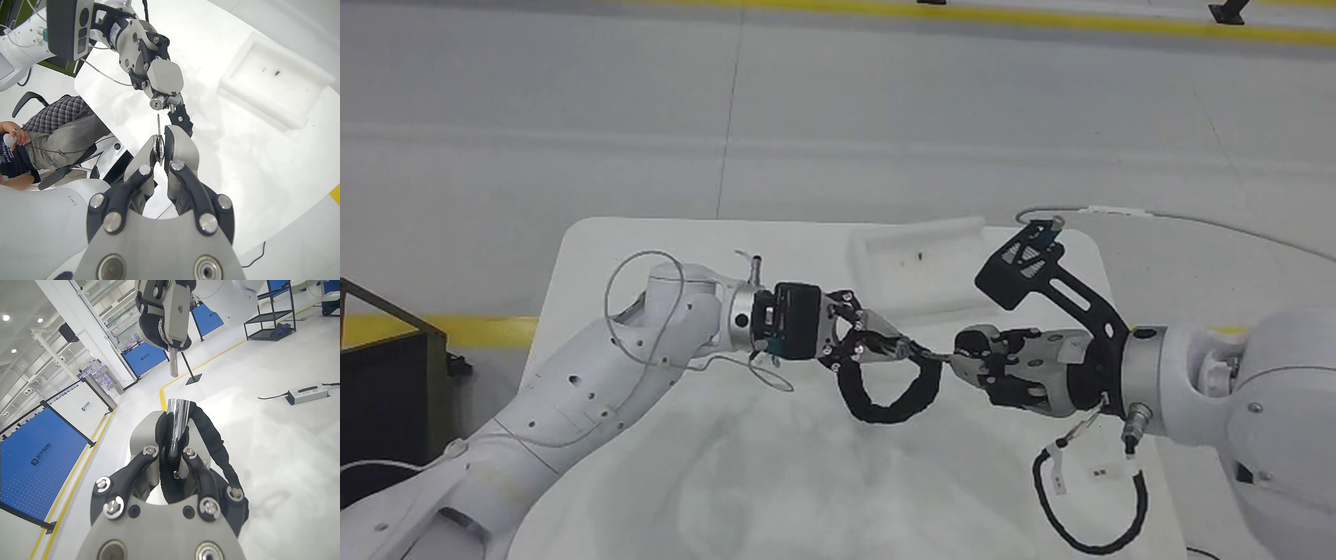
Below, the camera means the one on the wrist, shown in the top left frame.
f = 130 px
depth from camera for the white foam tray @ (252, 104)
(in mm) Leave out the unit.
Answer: 375
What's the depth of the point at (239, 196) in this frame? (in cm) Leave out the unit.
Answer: 40.0
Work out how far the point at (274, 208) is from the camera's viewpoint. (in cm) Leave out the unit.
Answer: 36.9
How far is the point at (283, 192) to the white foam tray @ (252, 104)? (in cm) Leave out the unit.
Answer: 28.7
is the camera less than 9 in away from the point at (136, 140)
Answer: no
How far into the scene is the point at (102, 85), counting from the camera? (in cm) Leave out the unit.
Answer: 55.0
